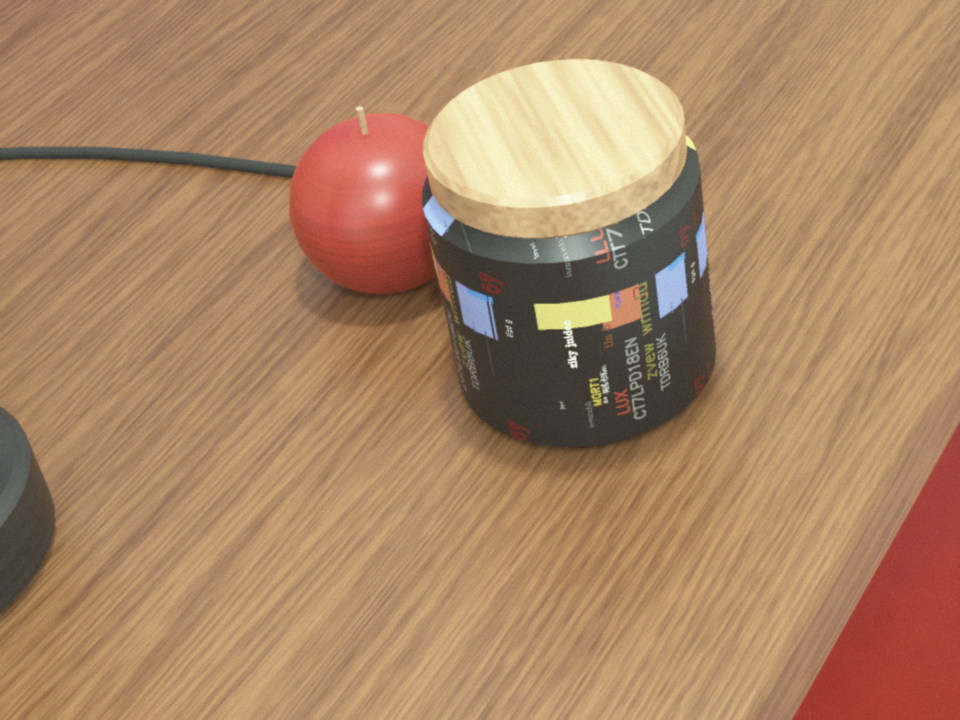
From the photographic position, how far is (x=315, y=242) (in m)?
0.649

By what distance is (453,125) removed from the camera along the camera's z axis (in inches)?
22.46

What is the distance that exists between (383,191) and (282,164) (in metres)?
0.125

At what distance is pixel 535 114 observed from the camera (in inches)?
22.36

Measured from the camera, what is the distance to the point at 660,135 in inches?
21.59

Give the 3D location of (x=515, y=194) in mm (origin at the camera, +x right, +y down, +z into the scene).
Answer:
(11, -49, 536)

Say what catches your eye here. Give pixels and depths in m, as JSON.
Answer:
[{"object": "jar", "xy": [571, 251], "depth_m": 0.540}]

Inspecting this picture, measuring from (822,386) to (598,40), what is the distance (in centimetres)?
25.4

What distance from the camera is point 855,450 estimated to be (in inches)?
22.70

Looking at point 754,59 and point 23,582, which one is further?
point 754,59

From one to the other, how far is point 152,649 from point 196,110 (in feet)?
1.048

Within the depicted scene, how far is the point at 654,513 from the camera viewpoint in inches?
22.38

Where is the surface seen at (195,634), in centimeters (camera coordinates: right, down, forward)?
(-8.8, 8.5, 55.8)

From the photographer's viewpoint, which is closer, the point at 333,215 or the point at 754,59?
the point at 333,215

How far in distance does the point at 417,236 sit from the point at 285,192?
0.119m

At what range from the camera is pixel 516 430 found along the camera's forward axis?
0.593 meters

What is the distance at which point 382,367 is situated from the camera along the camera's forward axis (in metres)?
0.645
